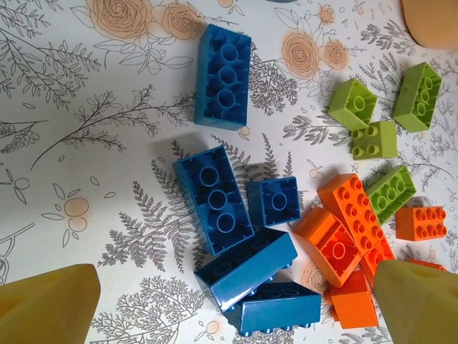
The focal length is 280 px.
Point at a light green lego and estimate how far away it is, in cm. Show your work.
Location: (413, 111)
Edge pixels: (408, 131), (426, 63)
Apparent size = √((426 - 408)² + (131 - 63)²) = 70 px
Physical size ≈ 7.1 cm
Distance from the camera = focal length · physical size / apparent size = 280 · 7.1 / 70 = 28.4 cm
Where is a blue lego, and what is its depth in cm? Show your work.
Location: (223, 64)
Edge pixels: (197, 75), (247, 79)
Apparent size = √((247 - 197)² + (79 - 75)²) = 50 px
Physical size ≈ 3.5 cm
Distance from the camera = focal length · physical size / apparent size = 280 · 3.5 / 50 = 19.6 cm
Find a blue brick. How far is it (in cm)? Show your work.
Location: (274, 206)
Edge pixels: (271, 180), (276, 223)
Apparent size = √((276 - 271)² + (223 - 180)²) = 43 px
Physical size ≈ 3.1 cm
Distance from the camera = focal length · physical size / apparent size = 280 · 3.1 / 43 = 20.2 cm
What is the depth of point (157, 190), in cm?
18.4
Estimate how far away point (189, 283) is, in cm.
19.0
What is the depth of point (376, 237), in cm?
23.5
